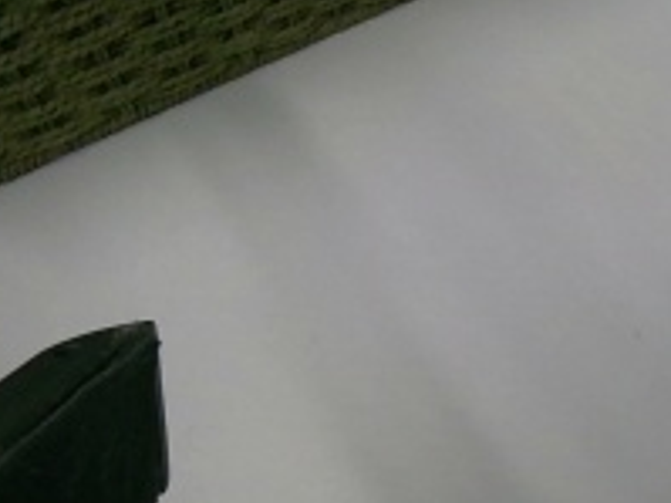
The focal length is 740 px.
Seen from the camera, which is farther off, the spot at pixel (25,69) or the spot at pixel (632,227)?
the spot at pixel (25,69)
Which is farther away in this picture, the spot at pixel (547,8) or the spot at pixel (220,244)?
the spot at pixel (547,8)
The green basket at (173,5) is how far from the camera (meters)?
0.299 m
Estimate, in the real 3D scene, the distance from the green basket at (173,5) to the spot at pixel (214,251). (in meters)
0.099 m
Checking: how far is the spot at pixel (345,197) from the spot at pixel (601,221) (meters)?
0.094 m
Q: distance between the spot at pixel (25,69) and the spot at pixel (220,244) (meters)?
0.098 m
